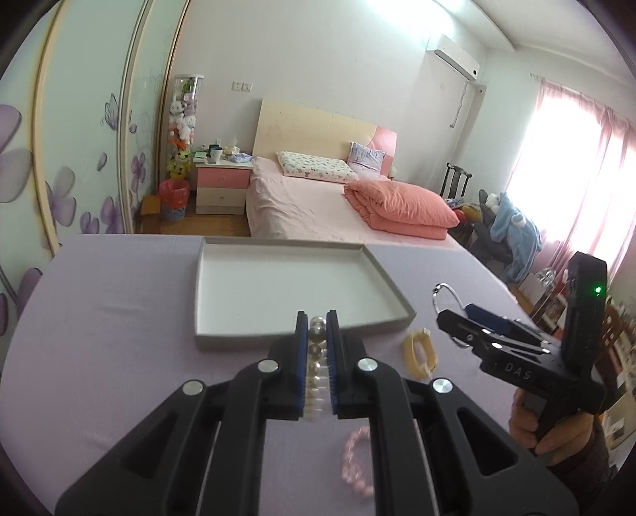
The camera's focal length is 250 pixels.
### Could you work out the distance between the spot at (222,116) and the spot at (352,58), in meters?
Roughly 1.370 meters in a straight line.

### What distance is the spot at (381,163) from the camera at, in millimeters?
Maybe 2383 millimeters.

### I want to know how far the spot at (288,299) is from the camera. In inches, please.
Roughly 14.8 inches from the viewpoint.

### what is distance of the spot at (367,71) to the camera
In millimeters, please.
Its depth is about 1877 millimeters.

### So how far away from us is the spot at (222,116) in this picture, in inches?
About 69.8 inches.

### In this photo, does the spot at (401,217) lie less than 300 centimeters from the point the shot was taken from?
yes

